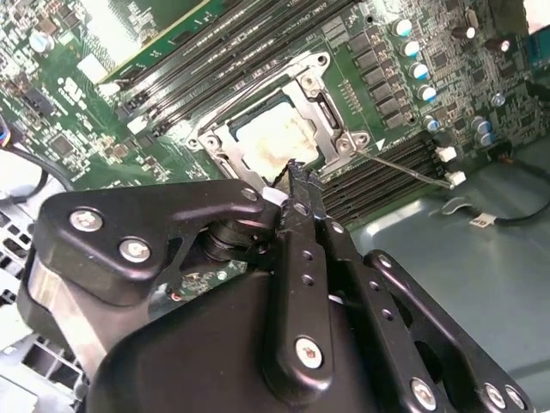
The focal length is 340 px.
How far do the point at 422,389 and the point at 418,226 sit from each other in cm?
18.1

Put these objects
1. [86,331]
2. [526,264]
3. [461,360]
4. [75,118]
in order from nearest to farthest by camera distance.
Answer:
[86,331], [461,360], [526,264], [75,118]

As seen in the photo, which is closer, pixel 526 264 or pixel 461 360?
pixel 461 360

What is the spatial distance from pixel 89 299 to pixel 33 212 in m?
0.245

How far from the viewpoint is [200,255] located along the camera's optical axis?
10.6 centimetres

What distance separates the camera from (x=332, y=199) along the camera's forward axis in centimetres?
24.0

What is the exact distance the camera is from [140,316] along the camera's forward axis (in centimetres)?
6.9

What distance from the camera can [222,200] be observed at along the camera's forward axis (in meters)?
0.102

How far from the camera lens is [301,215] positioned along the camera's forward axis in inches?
4.71

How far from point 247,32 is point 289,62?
0.091 ft

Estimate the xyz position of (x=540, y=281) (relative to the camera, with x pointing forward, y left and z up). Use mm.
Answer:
(160, -127, -37)

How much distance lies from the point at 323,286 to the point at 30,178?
0.830ft

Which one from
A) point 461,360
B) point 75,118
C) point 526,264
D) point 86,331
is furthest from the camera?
point 75,118

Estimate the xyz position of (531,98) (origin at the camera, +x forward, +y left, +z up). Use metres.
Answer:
(0.207, -0.159, 0.065)

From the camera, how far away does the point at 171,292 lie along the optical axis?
0.884 feet

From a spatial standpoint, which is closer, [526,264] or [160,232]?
[160,232]

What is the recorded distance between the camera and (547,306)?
0.493 feet

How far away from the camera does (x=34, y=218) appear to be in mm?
263

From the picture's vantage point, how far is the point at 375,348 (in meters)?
0.073

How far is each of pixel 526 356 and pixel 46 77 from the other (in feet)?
0.920

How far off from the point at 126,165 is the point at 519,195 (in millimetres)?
247

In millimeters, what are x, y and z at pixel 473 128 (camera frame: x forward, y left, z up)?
(216, -128, 49)

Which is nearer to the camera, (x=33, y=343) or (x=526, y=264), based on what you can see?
(x=526, y=264)
